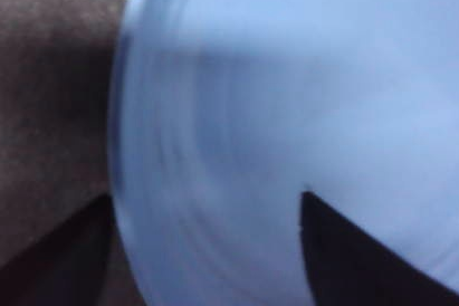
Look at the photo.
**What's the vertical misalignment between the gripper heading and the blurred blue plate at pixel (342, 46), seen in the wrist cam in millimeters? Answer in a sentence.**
Move 31 millimetres up.

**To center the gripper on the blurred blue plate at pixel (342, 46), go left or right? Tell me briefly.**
Right for the blurred blue plate at pixel (342, 46).

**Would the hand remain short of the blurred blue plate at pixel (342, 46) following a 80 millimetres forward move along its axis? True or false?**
false

